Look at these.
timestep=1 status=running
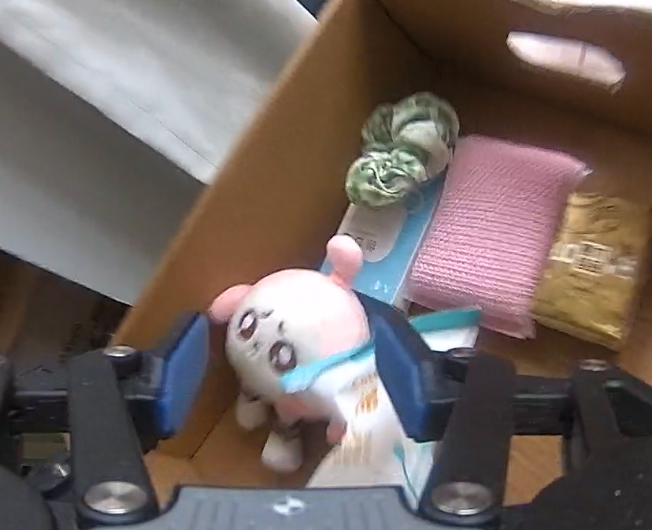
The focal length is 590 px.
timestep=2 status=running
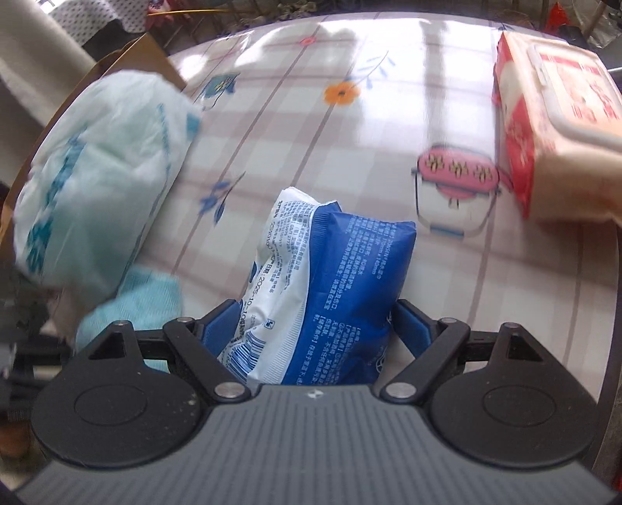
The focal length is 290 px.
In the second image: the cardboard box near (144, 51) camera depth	30.6 cm.
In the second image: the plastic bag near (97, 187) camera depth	18.6 cm.
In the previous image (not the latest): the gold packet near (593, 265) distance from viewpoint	30.0 cm.
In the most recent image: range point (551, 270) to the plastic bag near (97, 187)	35.0 cm.
